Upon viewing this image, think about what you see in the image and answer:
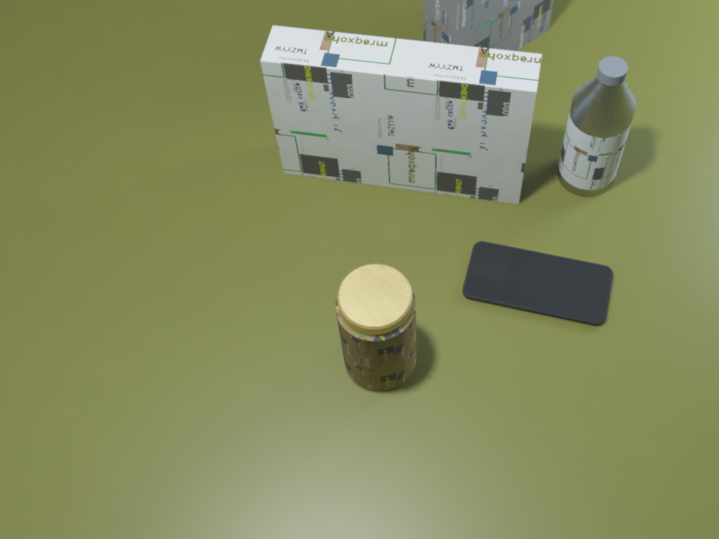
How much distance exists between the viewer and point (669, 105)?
45.30 inches

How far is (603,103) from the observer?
0.963 m

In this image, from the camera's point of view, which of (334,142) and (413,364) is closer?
(413,364)

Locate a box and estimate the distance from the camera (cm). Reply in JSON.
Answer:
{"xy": [401, 111], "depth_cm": 98.5}

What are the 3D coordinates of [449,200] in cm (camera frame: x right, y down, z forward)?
(10.8, -8.4, 109.4)

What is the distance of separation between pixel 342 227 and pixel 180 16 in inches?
17.32

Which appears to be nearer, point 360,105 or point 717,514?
point 717,514

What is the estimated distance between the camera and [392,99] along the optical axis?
0.972 metres

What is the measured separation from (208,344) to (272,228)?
16.7 cm

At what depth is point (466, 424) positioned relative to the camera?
3.101 ft

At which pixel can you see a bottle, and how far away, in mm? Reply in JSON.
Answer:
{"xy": [597, 130], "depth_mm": 982}

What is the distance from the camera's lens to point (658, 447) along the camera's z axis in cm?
92.0

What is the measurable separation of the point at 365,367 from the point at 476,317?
16.1 cm

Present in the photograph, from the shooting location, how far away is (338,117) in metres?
1.015

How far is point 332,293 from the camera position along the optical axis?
1.036 metres

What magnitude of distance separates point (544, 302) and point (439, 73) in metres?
0.278

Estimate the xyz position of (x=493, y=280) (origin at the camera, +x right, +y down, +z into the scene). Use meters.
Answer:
(0.152, 0.012, 1.023)

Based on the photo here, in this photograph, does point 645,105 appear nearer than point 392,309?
No

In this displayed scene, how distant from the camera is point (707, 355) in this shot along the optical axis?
3.182ft
